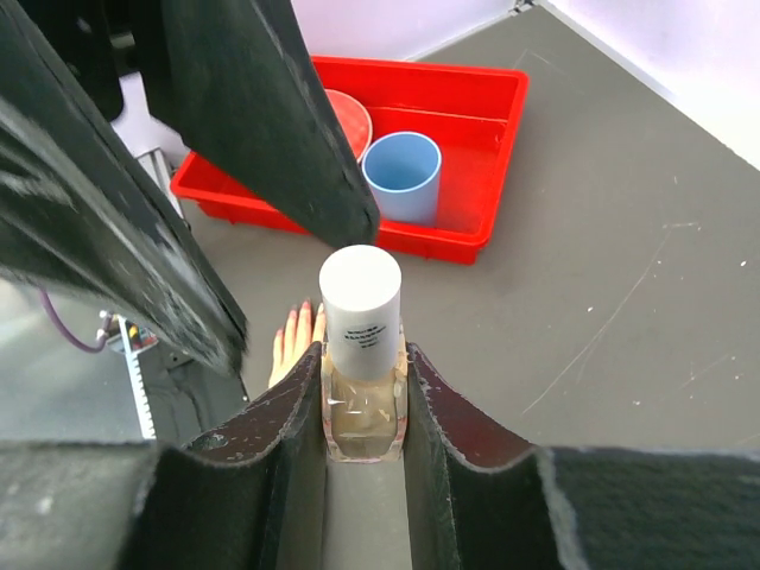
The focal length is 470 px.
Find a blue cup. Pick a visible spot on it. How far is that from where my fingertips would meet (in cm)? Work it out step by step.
Where the fingertips would meet: at (368, 352), depth ≈ 14.9 cm
Blue cup: at (401, 176), depth ≈ 57.1 cm
Forward = object depth - fingertip depth = 57.1 - 14.9 = 42.2 cm
Right of the fingertips ≈ 3.1 cm
Down from the fingertips ≈ -15.8 cm
Total distance = sqrt(forward^2 + right^2 + down^2) = sqrt(42.2^2 + 3.1^2 + (-15.8)^2) = 45.2 cm
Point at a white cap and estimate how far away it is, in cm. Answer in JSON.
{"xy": [360, 306], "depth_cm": 8.4}
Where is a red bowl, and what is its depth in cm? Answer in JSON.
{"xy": [352, 119], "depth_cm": 71.5}
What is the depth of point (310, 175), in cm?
10.1
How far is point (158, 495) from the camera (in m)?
0.034
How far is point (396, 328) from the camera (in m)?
0.096
